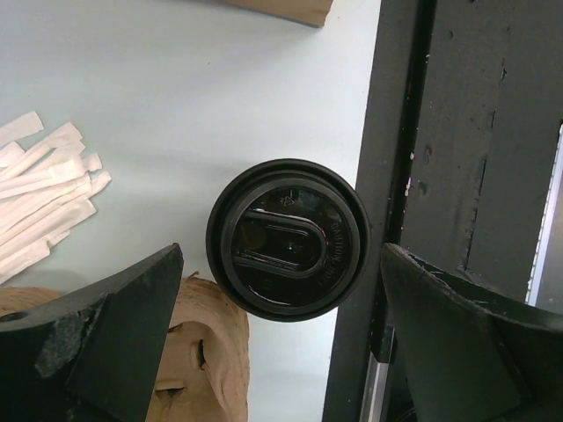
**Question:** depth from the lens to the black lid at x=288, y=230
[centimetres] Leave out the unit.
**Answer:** 17.3

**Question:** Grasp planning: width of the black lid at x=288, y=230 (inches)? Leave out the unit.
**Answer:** 3.3

